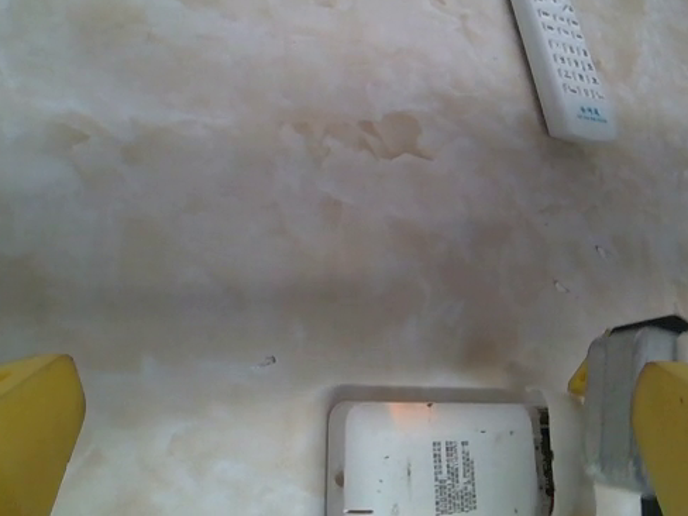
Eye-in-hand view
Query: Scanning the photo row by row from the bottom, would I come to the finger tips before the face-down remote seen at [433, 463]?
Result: no
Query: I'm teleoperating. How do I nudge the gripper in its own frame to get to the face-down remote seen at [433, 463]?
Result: right 29mm, then down 117mm, then forward 74mm
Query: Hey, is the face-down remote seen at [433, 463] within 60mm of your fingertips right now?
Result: no
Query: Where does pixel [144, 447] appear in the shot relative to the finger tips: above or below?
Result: below
